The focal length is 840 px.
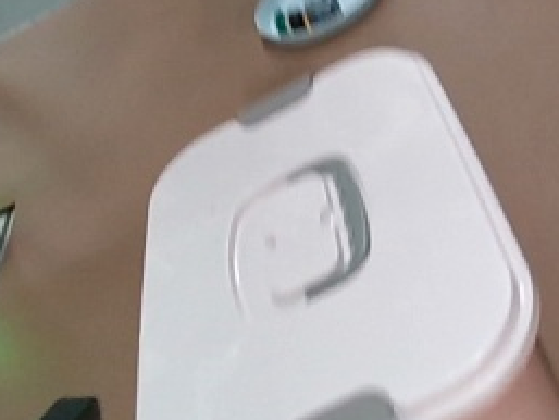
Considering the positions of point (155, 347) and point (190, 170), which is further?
point (190, 170)

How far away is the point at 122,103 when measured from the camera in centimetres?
116.8

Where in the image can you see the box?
(331, 288)

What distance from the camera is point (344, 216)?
0.527 m

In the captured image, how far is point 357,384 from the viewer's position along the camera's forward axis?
1.435 ft

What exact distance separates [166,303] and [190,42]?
0.705 meters

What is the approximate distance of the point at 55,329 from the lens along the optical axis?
0.889 metres

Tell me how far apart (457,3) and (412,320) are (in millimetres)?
571

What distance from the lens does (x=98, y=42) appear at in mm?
1362

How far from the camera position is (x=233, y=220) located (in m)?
0.582

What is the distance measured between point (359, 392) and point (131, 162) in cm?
66.9

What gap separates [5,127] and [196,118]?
1.306ft

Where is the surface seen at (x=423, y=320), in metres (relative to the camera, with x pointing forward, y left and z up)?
(0.441, -0.075, -0.058)

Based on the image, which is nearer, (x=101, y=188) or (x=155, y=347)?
(x=155, y=347)

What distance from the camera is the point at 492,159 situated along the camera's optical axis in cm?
72.3

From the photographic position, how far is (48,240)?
1.014 m

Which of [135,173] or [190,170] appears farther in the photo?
[135,173]

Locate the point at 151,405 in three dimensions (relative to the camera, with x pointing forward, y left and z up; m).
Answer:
(0.504, 0.070, -0.109)
